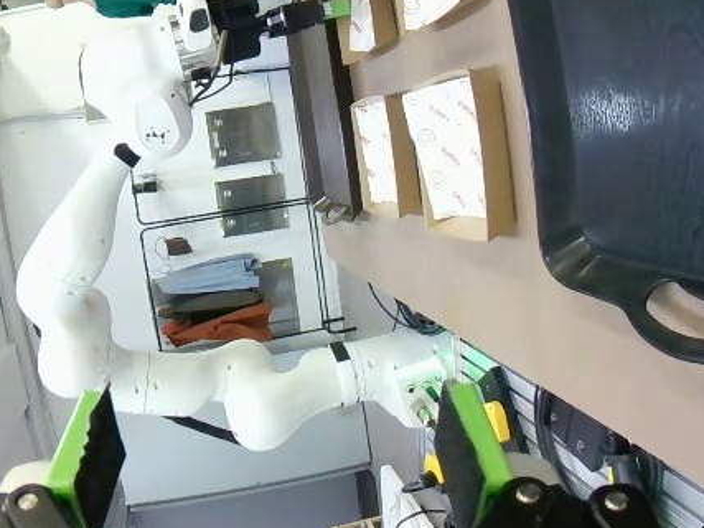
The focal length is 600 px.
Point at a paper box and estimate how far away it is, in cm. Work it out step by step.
Position in the image: (454, 114)
Opposite edges: (448, 76), (477, 240)
Size in pixels = √((477 − 448)² + (240 − 76)²) = 167 px
Real size ≈ 14.4 cm
Distance from the camera = focal length × real size / size in pixels = 600 × 14.4 / 167 = 51.7 cm
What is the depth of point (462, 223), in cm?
53.1
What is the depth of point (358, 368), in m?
1.004
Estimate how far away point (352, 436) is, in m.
4.345
